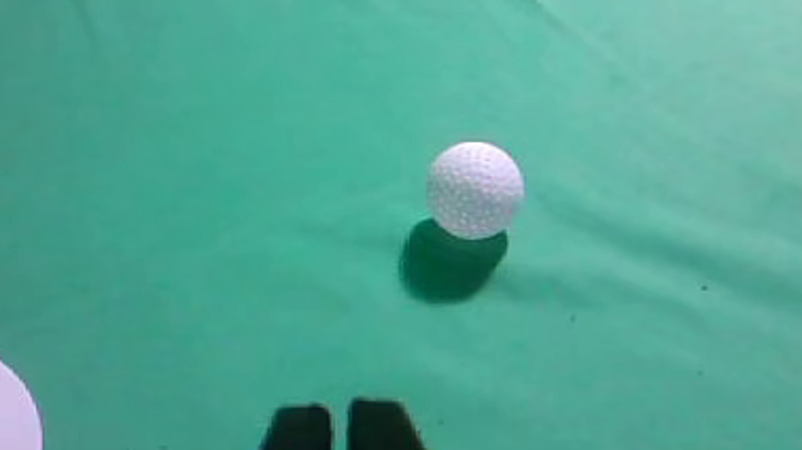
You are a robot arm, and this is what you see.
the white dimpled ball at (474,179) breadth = 3.7 cm
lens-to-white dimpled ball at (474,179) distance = 41.7 cm
